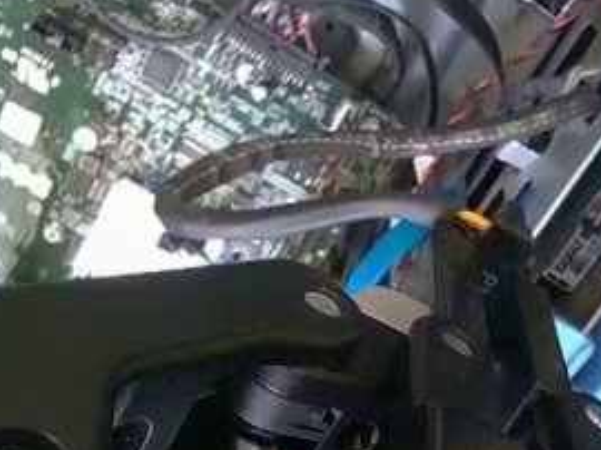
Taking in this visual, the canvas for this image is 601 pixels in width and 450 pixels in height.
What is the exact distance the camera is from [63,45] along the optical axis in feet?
1.060

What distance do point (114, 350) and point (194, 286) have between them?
0.057ft

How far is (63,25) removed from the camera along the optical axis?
0.325 meters

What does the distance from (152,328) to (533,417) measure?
0.193 feet

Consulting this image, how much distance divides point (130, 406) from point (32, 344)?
0.48 inches

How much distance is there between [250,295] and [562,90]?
0.134 metres

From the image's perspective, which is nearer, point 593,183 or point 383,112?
point 593,183

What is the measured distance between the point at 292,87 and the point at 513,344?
19.7 centimetres

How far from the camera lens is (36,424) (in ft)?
0.252

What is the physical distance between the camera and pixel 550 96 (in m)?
0.220

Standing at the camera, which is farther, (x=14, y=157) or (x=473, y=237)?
(x=14, y=157)

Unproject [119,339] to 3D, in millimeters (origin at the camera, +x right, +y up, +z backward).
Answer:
(-18, -12, -91)

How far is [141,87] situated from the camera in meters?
0.328

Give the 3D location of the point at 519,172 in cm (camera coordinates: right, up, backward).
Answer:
(5.9, 1.4, -23.4)

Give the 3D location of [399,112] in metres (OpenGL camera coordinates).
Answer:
(0.036, 0.040, -0.320)

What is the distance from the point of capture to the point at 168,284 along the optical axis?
0.103 m

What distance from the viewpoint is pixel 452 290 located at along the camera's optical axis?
14.2cm

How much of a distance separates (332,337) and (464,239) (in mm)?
59

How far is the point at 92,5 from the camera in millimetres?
318

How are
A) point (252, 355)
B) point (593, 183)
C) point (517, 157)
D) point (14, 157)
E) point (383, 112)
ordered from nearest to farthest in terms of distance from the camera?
point (252, 355) → point (593, 183) → point (517, 157) → point (383, 112) → point (14, 157)

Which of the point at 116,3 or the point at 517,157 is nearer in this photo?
the point at 517,157

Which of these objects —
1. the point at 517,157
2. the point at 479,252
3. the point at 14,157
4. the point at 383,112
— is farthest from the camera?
the point at 14,157

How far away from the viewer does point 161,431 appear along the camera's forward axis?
10.0 cm
